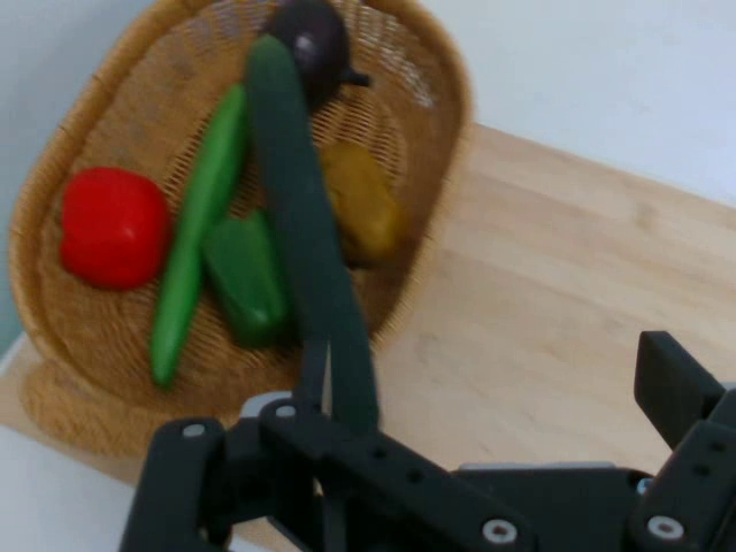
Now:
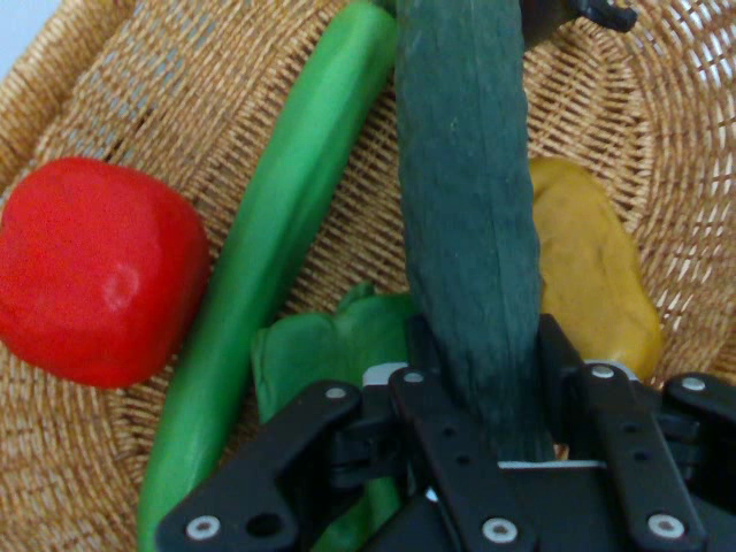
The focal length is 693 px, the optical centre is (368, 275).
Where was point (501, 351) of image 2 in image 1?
[312, 197]
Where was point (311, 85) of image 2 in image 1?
[216, 127]
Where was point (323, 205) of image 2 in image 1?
[231, 188]
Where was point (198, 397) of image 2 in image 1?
[175, 285]
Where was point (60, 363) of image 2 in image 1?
[101, 266]
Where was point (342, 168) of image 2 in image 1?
[238, 169]
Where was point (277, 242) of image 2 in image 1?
[208, 205]
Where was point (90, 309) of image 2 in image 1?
[117, 232]
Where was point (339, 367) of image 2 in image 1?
[247, 239]
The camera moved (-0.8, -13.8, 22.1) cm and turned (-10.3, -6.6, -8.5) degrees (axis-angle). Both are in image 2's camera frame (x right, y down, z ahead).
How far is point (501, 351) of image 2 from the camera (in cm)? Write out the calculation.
In image 1: (312, 197)
Lens distortion: small
Corrected for the turn = (312, 197) rotated by (10.3, 6.6, 8.5) degrees = (413, 66)
Shift in y = 66 − 351 = -285 px
Pixels from centre = 66 − 275 = -209 px
Depth = (focal length × move down − pixels from centre × move ahead) ÷ shift = (693 × (-13.8) − (-209) × 22.1) ÷ (-285) = (-9563.4 − (-4618.9)) ÷ (-285) = -4944.5 ÷ (-285) = 17.3 cm
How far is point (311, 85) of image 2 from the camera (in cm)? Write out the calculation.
In image 1: (216, 127)
Lens distortion: small
Corrected for the turn = (216, 127) rotated by (10.3, 6.6, 8.5) degrees = (325, -22)
Shift in y = -22 − 85 = -107 px
Pixels from centre = -22 − 275 = -297 px
Depth = (focal length × move down − pixels from centre × move ahead) ÷ shift = (693 × (-13.8) − (-297) × 22.1) ÷ (-107) = (-9563.4 − (-6563.7)) ÷ (-107) = -2999.7 ÷ (-107) = 28.0 cm
